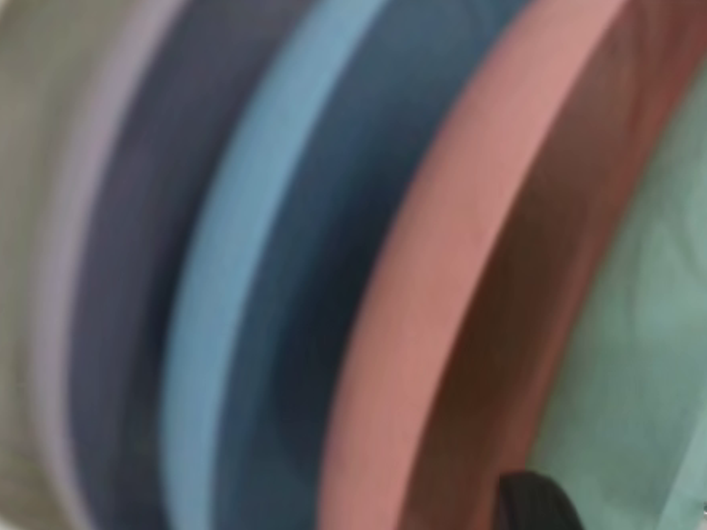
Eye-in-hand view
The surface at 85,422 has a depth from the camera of 8 in.
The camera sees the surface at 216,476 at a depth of 7 in.
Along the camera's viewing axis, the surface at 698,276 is 6 in out.
